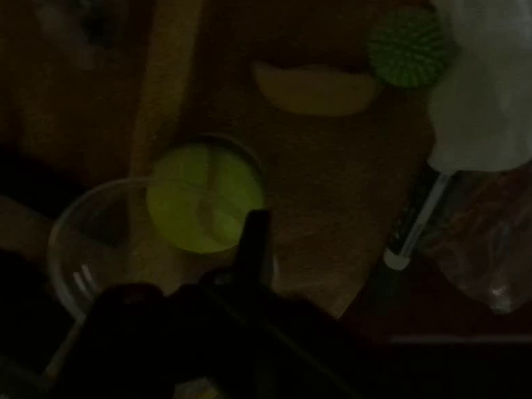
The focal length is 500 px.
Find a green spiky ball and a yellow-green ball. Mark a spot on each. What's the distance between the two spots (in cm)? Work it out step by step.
Green spiky ball: pixel (410, 49), depth ≈ 23.2 cm
Yellow-green ball: pixel (206, 186), depth ≈ 24.5 cm
Offset in the image plane ≈ 11.6 cm
Depth offset = 24.5 − 23.2 = 1.3 cm
Straight-line distance = √(offset in the image plane² + depth offset²) = √(11.6² + 1.3²) = 11.7 cm
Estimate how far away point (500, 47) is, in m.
0.22
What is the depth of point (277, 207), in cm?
31.4
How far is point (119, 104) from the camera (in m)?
0.29
